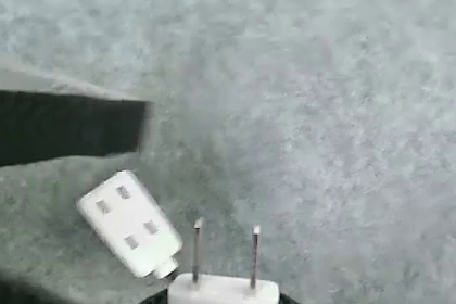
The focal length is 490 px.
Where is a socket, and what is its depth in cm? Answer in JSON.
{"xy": [129, 227], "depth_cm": 25.2}
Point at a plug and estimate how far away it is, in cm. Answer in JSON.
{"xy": [223, 296], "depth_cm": 12.8}
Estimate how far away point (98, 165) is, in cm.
26.2
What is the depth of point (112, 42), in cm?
26.4
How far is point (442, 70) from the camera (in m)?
0.305
